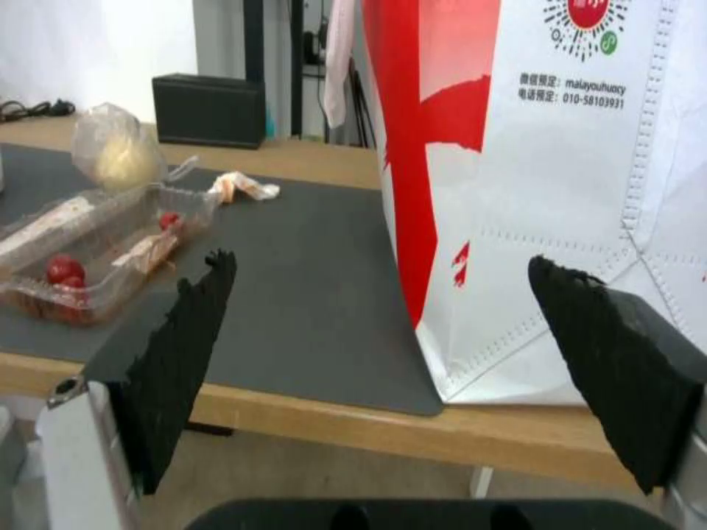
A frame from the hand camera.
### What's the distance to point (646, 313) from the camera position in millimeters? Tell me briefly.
Maybe 87 mm.

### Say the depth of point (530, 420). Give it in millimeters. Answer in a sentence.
Its depth is about 260 mm.

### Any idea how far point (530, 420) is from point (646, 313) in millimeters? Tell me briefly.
Looks like 197 mm.

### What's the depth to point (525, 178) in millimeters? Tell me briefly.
Maybe 212 mm.

